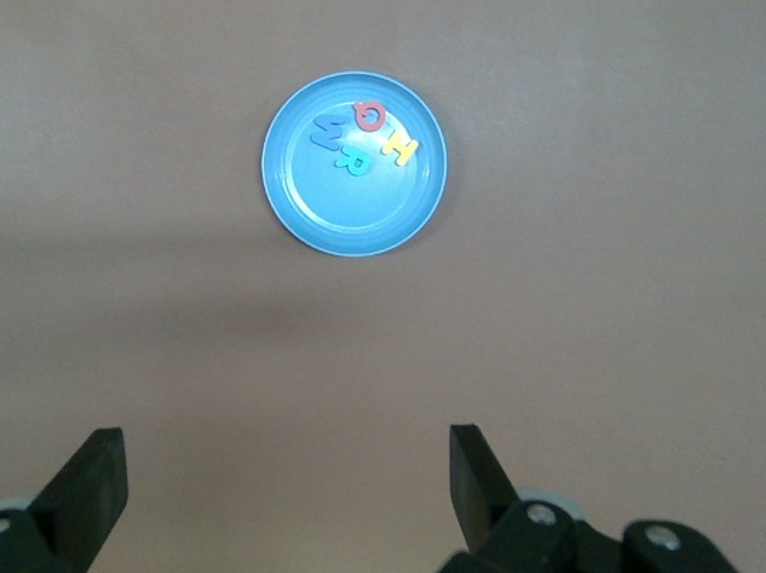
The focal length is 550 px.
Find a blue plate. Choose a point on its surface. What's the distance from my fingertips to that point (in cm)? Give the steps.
Where the fingertips would meet: at (289, 434), depth ≈ 16.4 cm
Blue plate: at (351, 208), depth ≈ 61.4 cm
Forward = object depth - fingertip depth = 61.4 - 16.4 = 45.0 cm
Right of the fingertips ≈ 4.0 cm
Down from the fingertips ≈ -8.7 cm
Distance = √(forward² + right² + down²) = √(45.0² + 4.0² + (-8.7)²) = 46.0 cm
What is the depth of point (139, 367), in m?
0.66
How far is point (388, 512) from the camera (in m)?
0.65
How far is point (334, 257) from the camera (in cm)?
62.6
